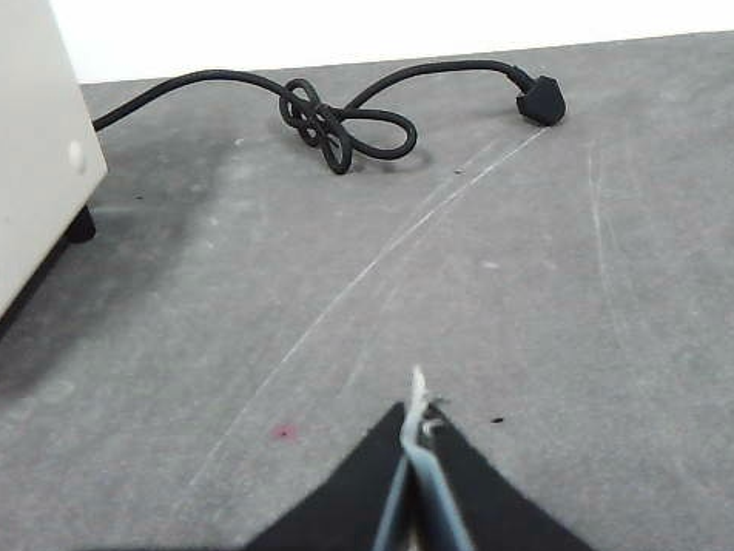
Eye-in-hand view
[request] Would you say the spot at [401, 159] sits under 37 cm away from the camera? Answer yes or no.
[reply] no
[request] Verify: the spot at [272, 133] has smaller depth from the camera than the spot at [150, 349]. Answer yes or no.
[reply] no
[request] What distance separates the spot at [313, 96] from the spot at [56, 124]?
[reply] 19.1 cm
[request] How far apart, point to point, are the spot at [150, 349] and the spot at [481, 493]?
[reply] 28.5 cm
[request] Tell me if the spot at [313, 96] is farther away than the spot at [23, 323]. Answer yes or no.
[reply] yes
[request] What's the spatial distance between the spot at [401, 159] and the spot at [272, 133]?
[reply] 12.7 cm
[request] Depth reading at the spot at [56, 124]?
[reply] 40.7 cm
